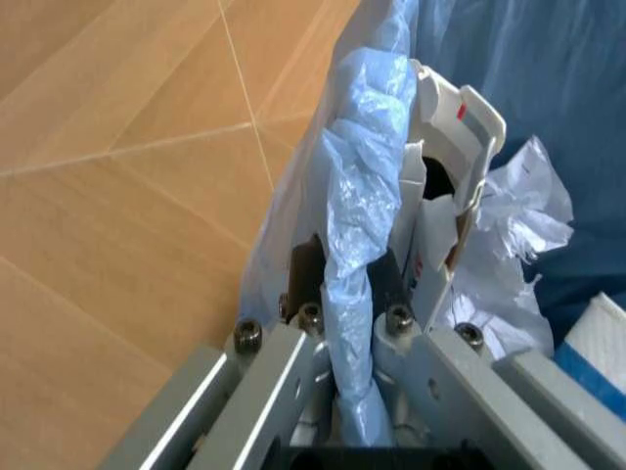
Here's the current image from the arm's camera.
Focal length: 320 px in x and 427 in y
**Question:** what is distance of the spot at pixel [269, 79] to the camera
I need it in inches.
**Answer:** 20.8 inches.

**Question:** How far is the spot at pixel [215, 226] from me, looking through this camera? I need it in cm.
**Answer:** 41.1 centimeters.

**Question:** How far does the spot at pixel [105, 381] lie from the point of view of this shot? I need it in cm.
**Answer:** 32.1 centimeters.

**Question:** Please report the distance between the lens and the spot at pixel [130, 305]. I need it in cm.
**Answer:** 35.4 centimeters.

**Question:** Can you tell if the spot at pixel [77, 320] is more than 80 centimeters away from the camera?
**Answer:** No.

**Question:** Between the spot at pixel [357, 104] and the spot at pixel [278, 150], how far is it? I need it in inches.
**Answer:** 15.3 inches.

